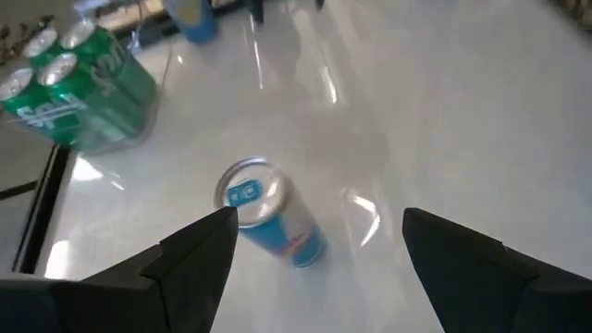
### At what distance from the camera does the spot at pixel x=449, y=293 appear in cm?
8.1 centimeters

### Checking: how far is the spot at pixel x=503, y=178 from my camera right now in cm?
28.5 centimeters

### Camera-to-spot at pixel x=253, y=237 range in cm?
20.3 centimeters

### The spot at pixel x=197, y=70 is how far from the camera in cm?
50.2 centimeters

